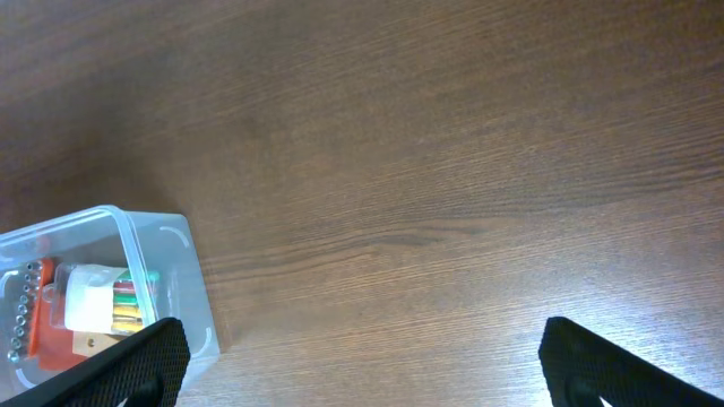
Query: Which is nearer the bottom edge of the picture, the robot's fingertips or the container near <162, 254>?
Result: The robot's fingertips
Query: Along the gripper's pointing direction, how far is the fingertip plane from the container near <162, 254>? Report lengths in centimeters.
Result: 21.2 centimeters
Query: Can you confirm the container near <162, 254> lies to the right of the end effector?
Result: No
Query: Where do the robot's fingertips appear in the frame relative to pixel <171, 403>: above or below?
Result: Above
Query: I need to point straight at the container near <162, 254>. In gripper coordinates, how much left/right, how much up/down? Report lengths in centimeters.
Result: 18.1 centimeters to the left and 11.2 centimeters down
